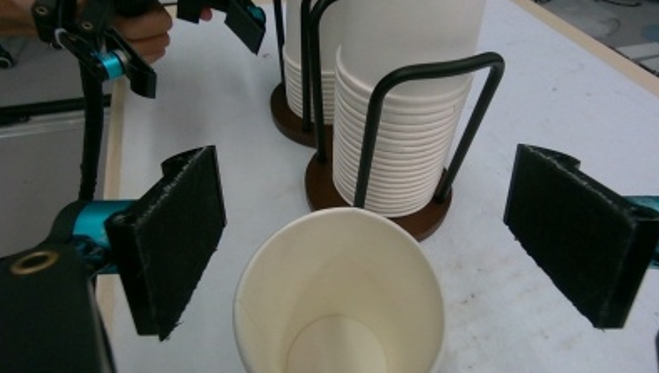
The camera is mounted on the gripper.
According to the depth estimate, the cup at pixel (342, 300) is 20 cm from the camera.
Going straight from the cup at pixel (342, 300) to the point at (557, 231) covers 13 cm.
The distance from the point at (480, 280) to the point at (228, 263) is 16 cm.
